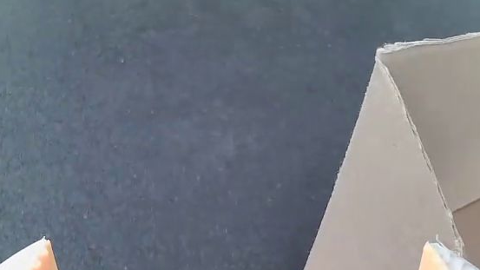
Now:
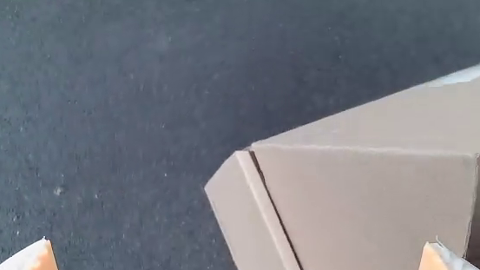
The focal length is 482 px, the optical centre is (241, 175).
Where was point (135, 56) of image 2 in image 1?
[203, 157]
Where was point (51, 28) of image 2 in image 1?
[119, 116]
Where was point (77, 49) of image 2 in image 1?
[145, 142]
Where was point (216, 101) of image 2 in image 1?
[278, 209]
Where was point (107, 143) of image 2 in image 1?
[171, 242]
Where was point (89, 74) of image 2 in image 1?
[156, 170]
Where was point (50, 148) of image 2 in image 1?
[114, 240]
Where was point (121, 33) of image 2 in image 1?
[190, 131]
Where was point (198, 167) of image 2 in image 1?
out of view
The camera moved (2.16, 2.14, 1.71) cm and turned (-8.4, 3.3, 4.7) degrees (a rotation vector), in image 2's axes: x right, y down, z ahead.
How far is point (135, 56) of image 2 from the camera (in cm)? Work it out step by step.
Match in image 1: (203, 157)
Lens distortion: too large to triangulate
Depth: about 29.6 cm
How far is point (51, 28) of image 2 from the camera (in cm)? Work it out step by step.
Match in image 1: (119, 116)
Lens distortion: too large to triangulate
Depth: about 28.7 cm
